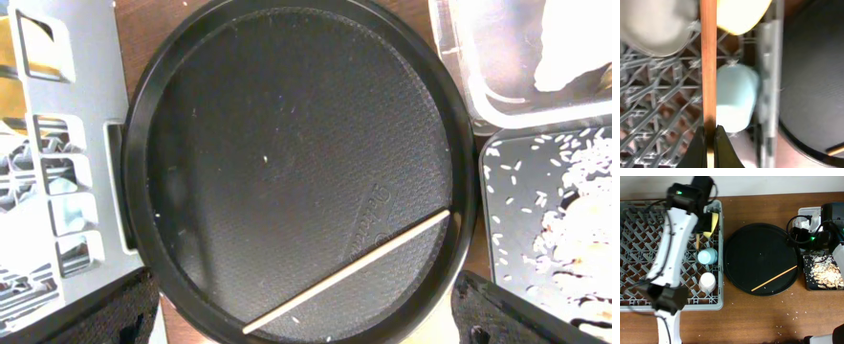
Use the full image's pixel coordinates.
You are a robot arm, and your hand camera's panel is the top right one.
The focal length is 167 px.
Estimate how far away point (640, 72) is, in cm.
33.1
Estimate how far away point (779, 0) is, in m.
0.201
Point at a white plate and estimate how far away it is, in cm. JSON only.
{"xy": [645, 18], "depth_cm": 20.4}
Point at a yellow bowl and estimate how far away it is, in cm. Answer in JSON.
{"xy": [745, 6], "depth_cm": 18.4}
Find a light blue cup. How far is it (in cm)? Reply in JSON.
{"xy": [737, 99], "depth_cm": 22.0}
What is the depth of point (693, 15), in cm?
29.1
